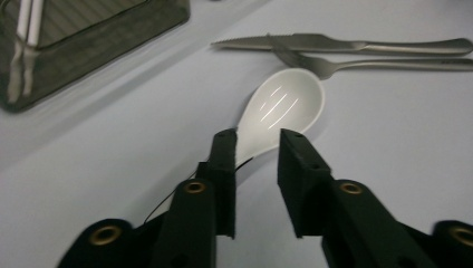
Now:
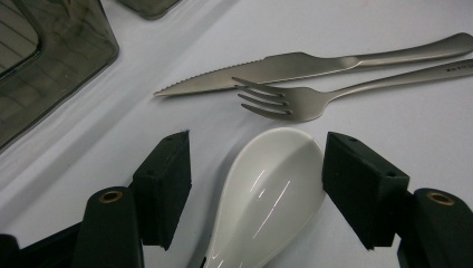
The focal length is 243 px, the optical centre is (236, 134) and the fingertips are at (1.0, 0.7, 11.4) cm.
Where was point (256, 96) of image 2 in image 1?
[283, 56]
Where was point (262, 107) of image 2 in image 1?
[286, 63]
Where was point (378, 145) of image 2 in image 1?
[369, 104]
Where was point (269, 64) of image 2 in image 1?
[296, 38]
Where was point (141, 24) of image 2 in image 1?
[206, 2]
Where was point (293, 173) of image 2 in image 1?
[301, 95]
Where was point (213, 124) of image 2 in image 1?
[249, 70]
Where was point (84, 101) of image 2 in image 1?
[162, 43]
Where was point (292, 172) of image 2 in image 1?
[300, 95]
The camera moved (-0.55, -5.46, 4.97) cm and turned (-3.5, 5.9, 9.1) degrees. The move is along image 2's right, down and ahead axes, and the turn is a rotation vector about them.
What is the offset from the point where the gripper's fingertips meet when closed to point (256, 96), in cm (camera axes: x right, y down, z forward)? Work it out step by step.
Match in image 1: (283, 56)
Lens distortion: small
Without the rotation = (283, 56) rotated by (3.5, -5.9, -9.1) degrees = (244, 36)
Shift in y = 36 - 96 = -60 px
Pixels from centre = 36 - 134 = -98 px
Depth = (focal length * move down - pixels from centre * move ahead) / shift = (243 * (-5.46) - (-98) * 4.97) / (-60) = (-1326.78 - (-487.06)) / (-60) = -839.72 / (-60) = 14.0 cm
Right of the camera = (x - centre x) * depth / focal length = (256 - 236) * 14.0 / 243 = 1.2 cm
Down from the camera = (y - centre y) * depth / focal length = (96 - 134) * 14.0 / 243 = -2.2 cm
From the fingertips = (right, down, depth) - fingertips = (1.2, -2.2, 14.0) - (1.0, 0.7, 11.4) = (0.2, -2.9, 2.6) cm
Between the fingers? no
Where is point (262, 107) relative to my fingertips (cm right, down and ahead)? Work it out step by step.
Match in image 1: (286, 63)
Lens distortion: small
Without the rotation = (286, 63) rotated by (3.5, -5.9, -9.1) degrees = (248, 43)
Shift in y = 43 - 107 = -64 px
Pixels from centre = 43 - 134 = -91 px
Depth = (focal length * move down - pixels from centre * move ahead) / shift = (243 * (-5.46) - (-91) * 4.97) / (-64) = (-1326.78 - (-452.27)) / (-64) = -874.51 / (-64) = 13.7 cm
Right of the camera = (x - centre x) * depth / focal length = (262 - 236) * 13.7 / 243 = 1.5 cm
Down from the camera = (y - centre y) * depth / focal length = (107 - 134) * 13.7 / 243 = -1.5 cm
From the fingertips = (right, down, depth) - fingertips = (1.5, -1.5, 13.7) - (1.0, 0.7, 11.4) = (0.5, -2.2, 2.3) cm
Between the fingers? no
